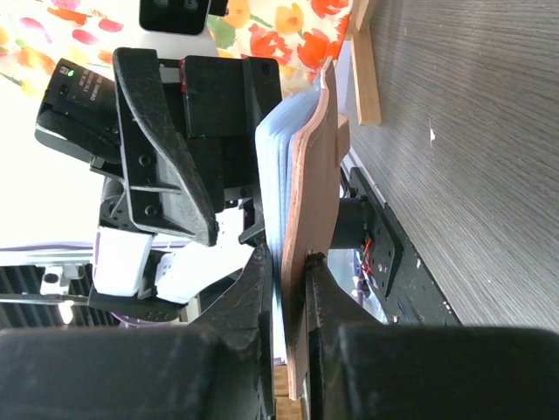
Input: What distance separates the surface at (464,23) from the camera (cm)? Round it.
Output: It's about 25 centimetres away.
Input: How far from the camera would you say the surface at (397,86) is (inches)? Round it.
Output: Depth: 15 inches.
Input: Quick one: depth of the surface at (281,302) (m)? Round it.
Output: 0.09 metres.
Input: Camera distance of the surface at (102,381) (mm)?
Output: I'd estimate 31 millimetres.
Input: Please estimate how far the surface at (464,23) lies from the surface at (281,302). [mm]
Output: Best guess: 249 millimetres.
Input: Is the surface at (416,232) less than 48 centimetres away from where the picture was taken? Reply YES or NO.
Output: YES.
